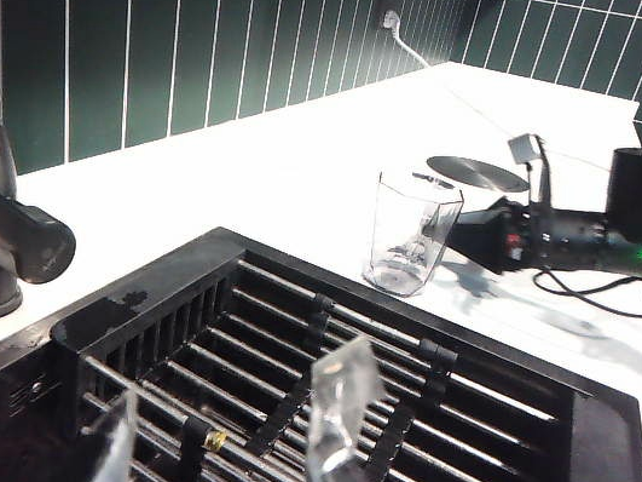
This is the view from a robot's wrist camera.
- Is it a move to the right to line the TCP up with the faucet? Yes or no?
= no
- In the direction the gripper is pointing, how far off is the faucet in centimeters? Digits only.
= 20.3
